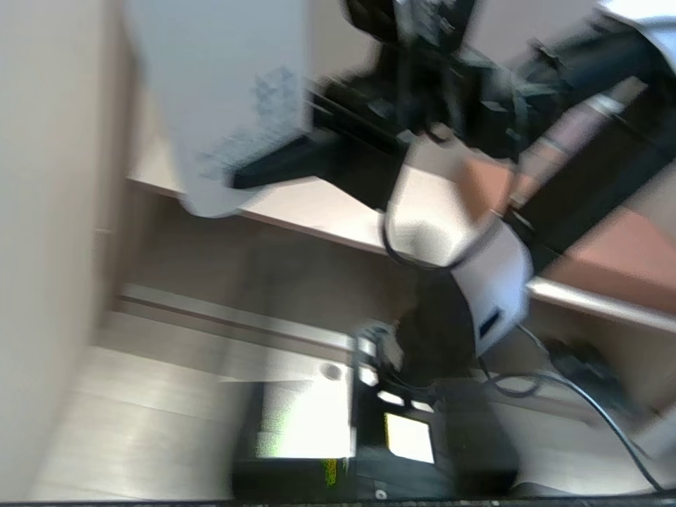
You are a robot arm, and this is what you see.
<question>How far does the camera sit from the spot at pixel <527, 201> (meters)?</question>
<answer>~0.455 meters</answer>
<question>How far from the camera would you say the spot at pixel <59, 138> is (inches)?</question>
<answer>~21.8 inches</answer>
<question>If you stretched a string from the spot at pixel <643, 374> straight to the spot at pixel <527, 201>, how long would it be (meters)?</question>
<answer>~1.219 meters</answer>
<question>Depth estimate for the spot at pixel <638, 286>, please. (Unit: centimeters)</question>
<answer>~111.1 centimeters</answer>
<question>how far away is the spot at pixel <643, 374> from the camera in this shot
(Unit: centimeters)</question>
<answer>~136.9 centimeters</answer>
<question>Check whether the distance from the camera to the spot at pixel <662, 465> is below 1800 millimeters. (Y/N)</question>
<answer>Y</answer>
